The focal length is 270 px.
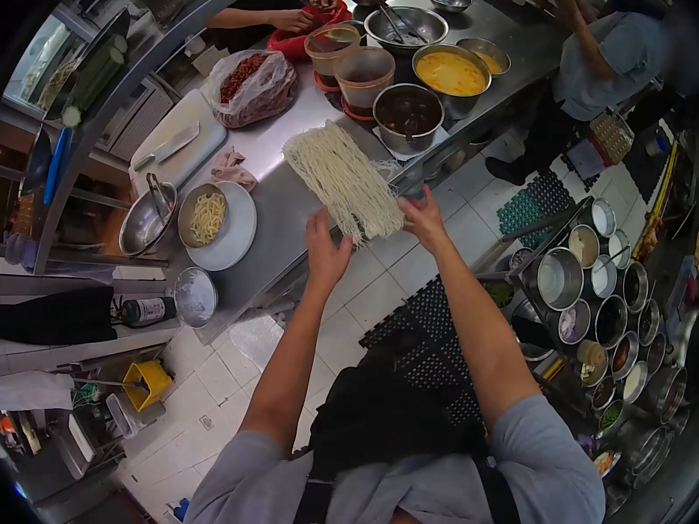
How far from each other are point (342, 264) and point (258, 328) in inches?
31.15

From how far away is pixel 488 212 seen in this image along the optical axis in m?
1.33

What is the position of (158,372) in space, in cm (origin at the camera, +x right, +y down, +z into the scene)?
(-141.2, 78.8, 146.5)

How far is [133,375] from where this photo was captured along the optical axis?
1.27 m

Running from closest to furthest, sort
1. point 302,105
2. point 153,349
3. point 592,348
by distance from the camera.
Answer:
point 592,348 < point 302,105 < point 153,349

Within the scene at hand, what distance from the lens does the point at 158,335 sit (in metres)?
1.47

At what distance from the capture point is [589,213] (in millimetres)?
548

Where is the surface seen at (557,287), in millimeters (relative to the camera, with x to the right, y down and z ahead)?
(564, 66, 567)

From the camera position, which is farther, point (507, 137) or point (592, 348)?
point (507, 137)

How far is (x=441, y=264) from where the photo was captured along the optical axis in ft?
1.58

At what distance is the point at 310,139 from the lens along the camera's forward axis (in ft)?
2.05

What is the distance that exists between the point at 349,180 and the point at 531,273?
1.733 ft

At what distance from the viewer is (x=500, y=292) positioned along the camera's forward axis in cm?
110.2

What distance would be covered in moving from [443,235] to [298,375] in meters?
0.38

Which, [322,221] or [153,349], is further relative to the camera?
[153,349]

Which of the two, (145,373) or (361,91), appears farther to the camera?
(145,373)

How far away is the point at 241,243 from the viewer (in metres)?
0.59

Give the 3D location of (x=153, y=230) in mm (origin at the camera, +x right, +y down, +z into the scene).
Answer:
(-616, -101, 667)

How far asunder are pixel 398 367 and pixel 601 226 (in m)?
1.15

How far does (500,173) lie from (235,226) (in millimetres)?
1419

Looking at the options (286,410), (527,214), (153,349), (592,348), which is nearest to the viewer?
(286,410)

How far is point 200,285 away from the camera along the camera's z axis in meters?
0.67

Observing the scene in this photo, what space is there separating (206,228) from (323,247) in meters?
0.33
